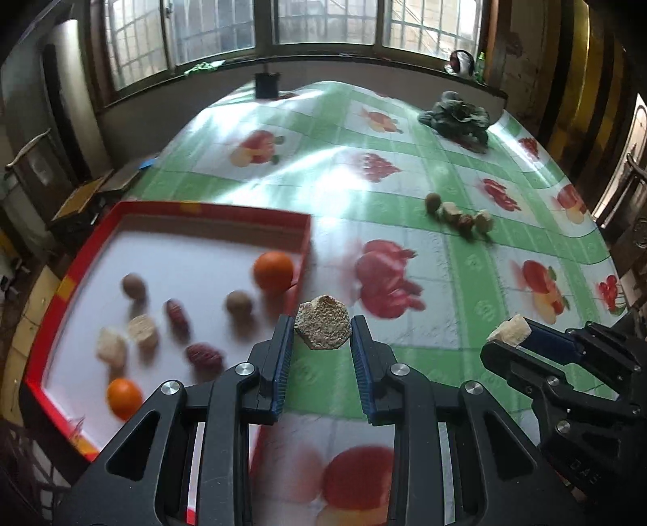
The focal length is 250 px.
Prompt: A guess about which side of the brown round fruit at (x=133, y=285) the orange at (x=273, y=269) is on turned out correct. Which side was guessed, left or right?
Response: right

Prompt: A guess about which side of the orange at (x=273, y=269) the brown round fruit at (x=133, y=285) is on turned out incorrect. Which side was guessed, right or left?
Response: right

